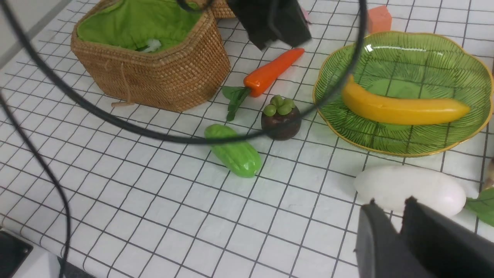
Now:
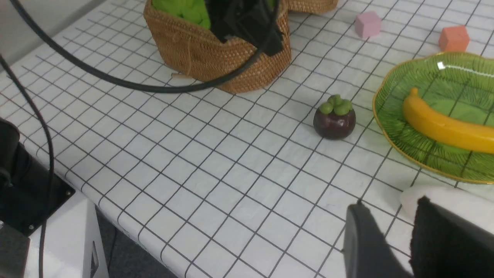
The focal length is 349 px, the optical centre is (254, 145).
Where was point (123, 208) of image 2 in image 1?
[87, 253]
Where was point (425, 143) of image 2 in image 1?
[368, 126]
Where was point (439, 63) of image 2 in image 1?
[368, 46]
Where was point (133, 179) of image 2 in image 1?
[92, 221]
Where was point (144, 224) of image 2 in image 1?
[111, 265]
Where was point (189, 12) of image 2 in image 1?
[119, 38]
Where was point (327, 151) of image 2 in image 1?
[280, 152]
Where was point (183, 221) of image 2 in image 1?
[150, 254]
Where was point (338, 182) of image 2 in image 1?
[295, 180]
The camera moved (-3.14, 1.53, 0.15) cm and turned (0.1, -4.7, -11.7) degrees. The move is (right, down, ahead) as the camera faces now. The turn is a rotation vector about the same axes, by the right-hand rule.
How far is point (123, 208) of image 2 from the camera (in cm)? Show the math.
Match in image 1: (87, 253)
Lens distortion: small
Corrected for the turn = (87, 253) rotated by (-0.1, 4.7, 11.7) degrees = (103, 218)
Parallax in x = 103 - 123 = -20 px
Pixels from centre = 103 - 254 = -151 px
Depth = (focal length × move right - pixels from centre × move ahead) / parallax = (349 × (-3.14) - (-151) × 0.15) / (-20) = (-1095.86 - (-22.65)) / (-20) = -1073.21 / (-20) = 53.7 cm
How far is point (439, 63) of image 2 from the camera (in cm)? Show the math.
Match in image 1: (368, 46)
Lens distortion: small
Corrected for the turn = (368, 46) rotated by (-0.1, 4.7, 11.7) degrees = (419, 72)
Parallax in x = 419 - 439 = -20 px
Pixels from centre = 419 - 254 = 165 px
Depth = (focal length × move right - pixels from centre × move ahead) / parallax = (349 × (-3.14) - 165 × 0.15) / (-20) = (-1095.86 - 24.75) / (-20) = -1120.61 / (-20) = 56.0 cm
